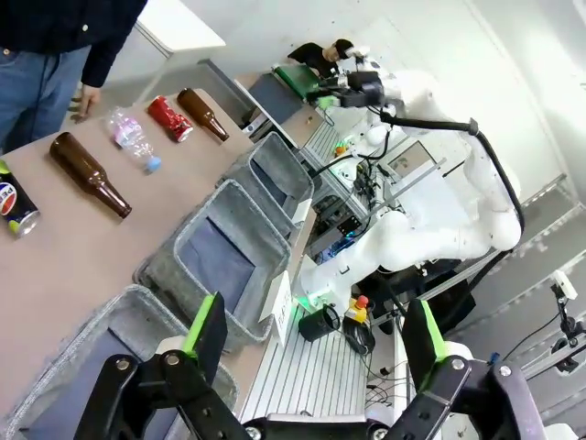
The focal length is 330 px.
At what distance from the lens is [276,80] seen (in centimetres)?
158.7

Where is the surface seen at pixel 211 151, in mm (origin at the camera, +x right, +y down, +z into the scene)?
(-248, -239, 881)

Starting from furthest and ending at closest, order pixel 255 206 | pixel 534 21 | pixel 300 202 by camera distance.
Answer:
pixel 534 21 → pixel 300 202 → pixel 255 206

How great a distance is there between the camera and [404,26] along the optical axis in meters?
2.619

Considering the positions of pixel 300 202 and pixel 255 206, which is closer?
pixel 255 206

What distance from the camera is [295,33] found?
2881 millimetres

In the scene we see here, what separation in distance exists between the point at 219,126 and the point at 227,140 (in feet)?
0.315

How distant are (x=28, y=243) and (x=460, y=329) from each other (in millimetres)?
3224

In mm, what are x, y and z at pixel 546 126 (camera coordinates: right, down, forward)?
(2565, -1158, 2630)

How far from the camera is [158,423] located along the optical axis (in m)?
0.377

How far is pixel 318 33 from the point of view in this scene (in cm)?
284.3

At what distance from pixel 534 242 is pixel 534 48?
1.884 m

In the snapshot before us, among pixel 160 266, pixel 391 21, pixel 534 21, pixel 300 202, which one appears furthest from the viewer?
pixel 391 21

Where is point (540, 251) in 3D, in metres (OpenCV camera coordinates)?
(2.323, 0.138, 2.602)

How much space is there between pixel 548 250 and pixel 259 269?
305.9 centimetres

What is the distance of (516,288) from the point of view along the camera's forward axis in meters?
2.587

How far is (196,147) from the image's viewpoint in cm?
83.4

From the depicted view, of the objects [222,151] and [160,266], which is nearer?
[160,266]

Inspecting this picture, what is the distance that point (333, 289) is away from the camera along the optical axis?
1.008 m

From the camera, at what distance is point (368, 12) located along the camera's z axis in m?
2.626

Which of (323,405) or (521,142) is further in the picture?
(521,142)

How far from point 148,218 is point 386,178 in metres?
2.299

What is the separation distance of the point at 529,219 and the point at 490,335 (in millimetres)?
1411
